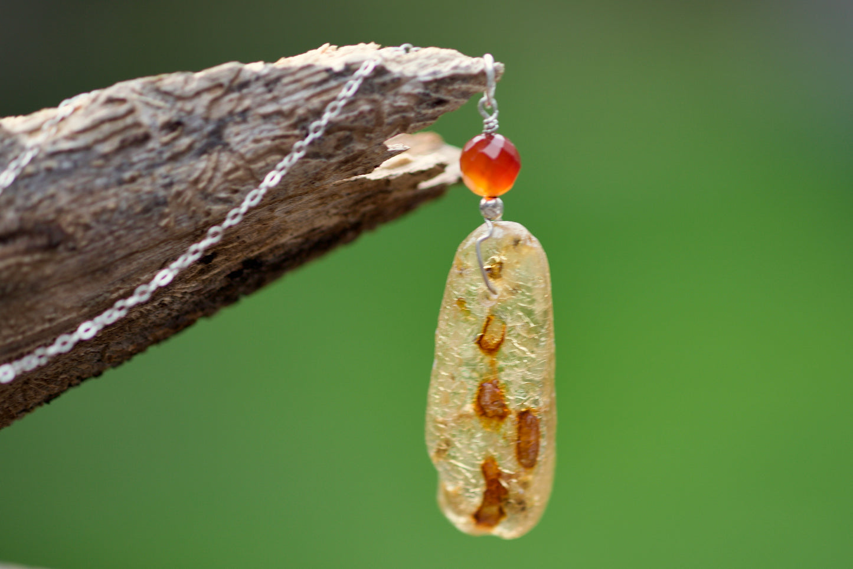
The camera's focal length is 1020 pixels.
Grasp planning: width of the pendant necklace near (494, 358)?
16mm
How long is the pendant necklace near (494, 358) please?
62mm
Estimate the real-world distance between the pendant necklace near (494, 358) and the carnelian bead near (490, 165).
25mm
